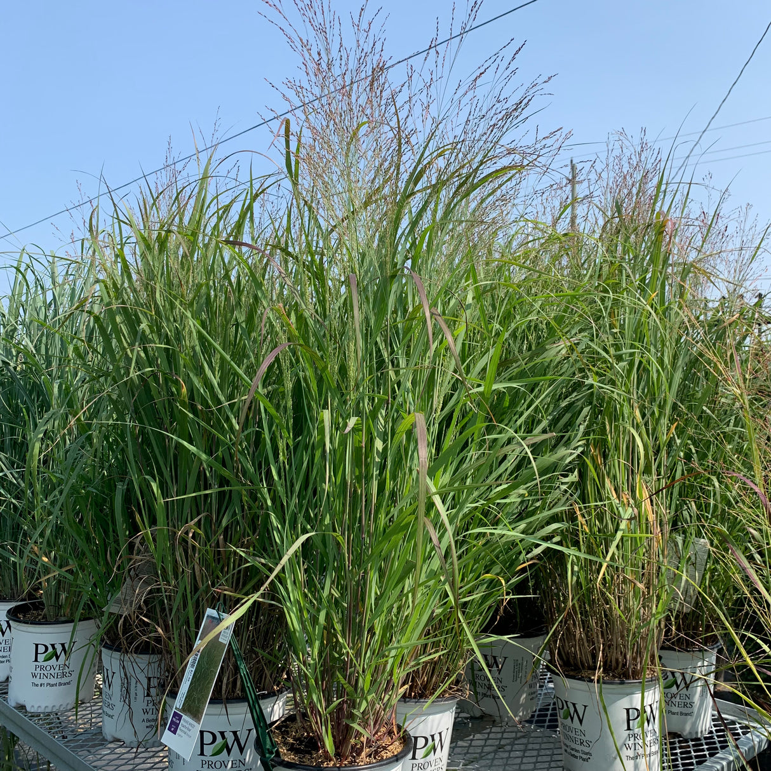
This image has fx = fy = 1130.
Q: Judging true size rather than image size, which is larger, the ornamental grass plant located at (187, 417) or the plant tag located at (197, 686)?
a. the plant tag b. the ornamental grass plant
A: b. the ornamental grass plant
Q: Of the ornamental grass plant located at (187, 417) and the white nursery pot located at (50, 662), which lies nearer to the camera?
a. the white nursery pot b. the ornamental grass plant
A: b. the ornamental grass plant
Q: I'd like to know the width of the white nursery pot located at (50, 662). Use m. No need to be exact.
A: 0.2m.
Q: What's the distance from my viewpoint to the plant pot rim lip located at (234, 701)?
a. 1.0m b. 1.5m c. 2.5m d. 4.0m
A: b. 1.5m
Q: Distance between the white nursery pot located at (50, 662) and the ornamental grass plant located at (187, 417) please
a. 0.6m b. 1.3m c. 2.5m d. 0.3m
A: a. 0.6m
